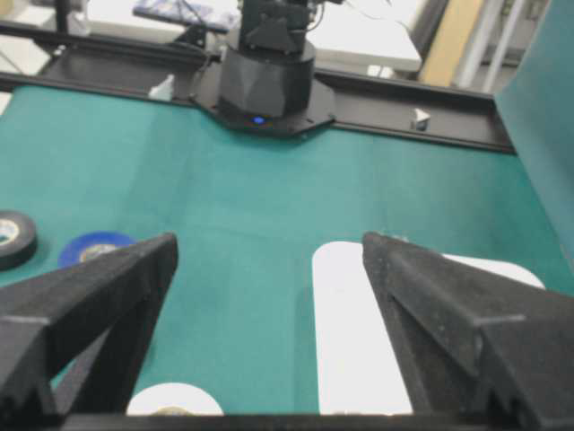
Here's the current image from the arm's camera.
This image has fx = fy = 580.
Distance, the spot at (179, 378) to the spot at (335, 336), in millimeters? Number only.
135

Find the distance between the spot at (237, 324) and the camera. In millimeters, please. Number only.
499

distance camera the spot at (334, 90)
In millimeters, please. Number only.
905

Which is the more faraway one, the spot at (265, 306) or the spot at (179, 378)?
spot at (265, 306)

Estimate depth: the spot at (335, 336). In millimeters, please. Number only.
495

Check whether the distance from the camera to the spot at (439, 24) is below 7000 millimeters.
yes

